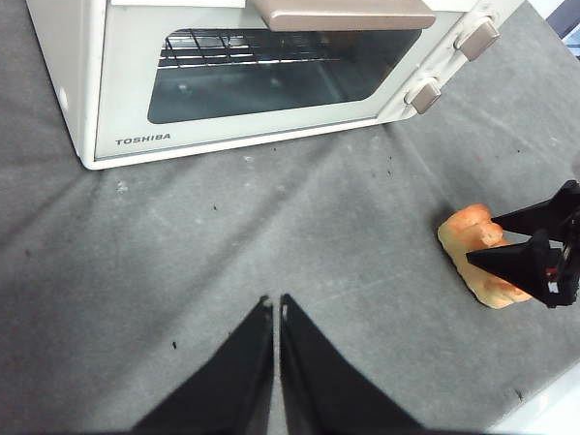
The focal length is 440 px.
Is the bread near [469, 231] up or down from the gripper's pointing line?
Down
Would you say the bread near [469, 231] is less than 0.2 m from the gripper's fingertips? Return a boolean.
False
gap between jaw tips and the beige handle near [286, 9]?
About 16.9 cm
